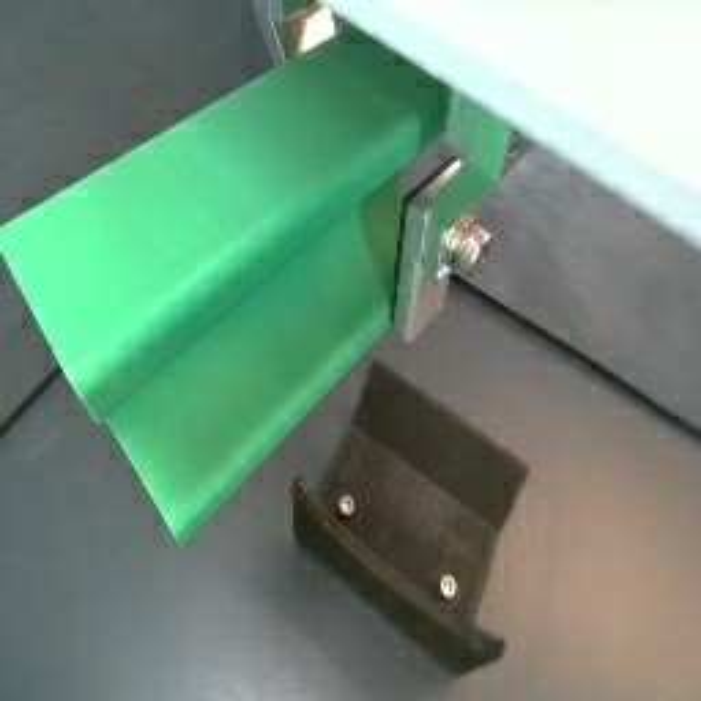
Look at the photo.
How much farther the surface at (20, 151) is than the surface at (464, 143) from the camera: 192 millimetres.
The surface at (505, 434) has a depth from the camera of 335 millimetres.
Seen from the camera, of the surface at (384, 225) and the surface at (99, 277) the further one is the surface at (384, 225).
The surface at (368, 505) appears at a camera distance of 296 millimetres.
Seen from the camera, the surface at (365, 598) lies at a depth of 270 millimetres.
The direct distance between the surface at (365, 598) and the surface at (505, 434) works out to 147 millimetres.
